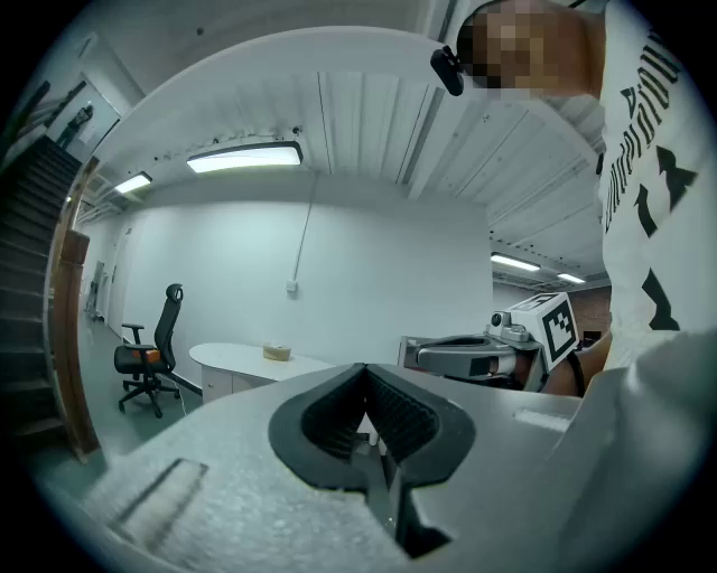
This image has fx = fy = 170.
Operator: Give the depth of the point at x=270, y=287 relative to the camera. Use a full sentence.
Robot: In this image, the depth of the point at x=270, y=287 is roughly 1.46 metres.
Operator: Could you estimate how far the point at x=376, y=166 is from the camera? Use a full sentence.
Robot: The depth of the point at x=376, y=166 is 1.51 metres.
Operator: Tell me the distance between the camera and the point at x=378, y=264. Use a full sentence.
Robot: Seen from the camera, the point at x=378, y=264 lies at a depth of 1.53 metres.
Operator: dist the point at x=270, y=287 to the table at x=252, y=359? Use a full sentence.
Robot: The distance from the point at x=270, y=287 to the table at x=252, y=359 is 0.67 metres.
